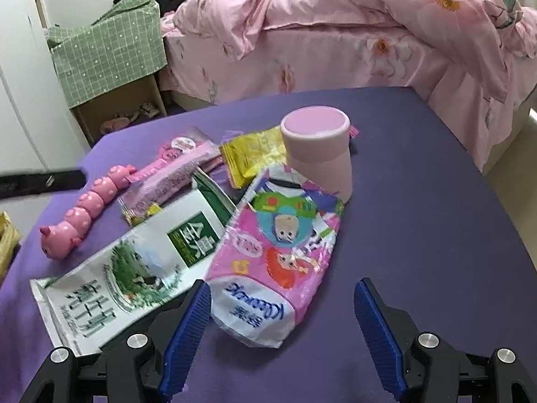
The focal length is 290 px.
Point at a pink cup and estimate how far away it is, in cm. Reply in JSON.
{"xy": [316, 137], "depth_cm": 17.8}
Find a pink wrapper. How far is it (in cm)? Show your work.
Position in the image: (267, 268)
Endpoints: (224, 234), (320, 281)
Size in the image = sqrt((320 - 224)^2 + (281 - 234)^2) = 107 px
Real size: about 6.0 cm
Distance = focal length * real size / size in the image = 290 * 6.0 / 107 = 16.3 cm
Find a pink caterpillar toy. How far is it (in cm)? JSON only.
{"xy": [58, 239], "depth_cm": 21.5}
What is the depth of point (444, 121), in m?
0.401
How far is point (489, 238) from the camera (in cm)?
17.2
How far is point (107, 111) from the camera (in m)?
1.706
